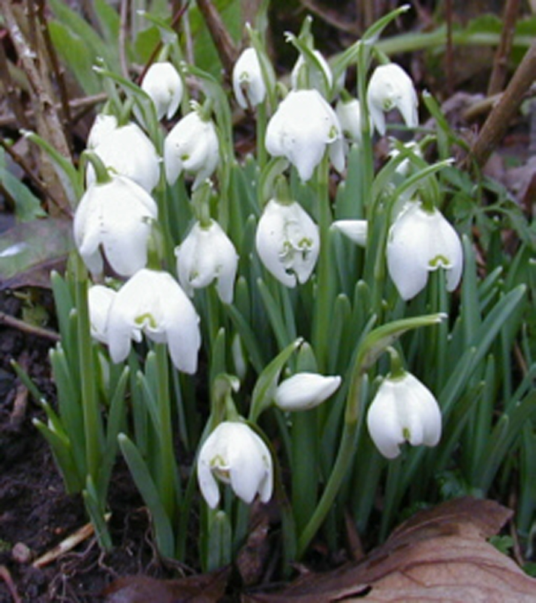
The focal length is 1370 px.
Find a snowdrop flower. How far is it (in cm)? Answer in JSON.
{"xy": [154, 319], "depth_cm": 35.3}
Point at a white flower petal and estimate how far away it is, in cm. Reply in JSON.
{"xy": [115, 225], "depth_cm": 34.9}
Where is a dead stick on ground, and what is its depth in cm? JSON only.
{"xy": [67, 544], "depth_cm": 44.6}
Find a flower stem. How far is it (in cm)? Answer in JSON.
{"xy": [87, 378], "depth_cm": 40.1}
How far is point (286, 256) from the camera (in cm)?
39.7
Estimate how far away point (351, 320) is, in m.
0.436
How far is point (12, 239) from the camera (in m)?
0.525
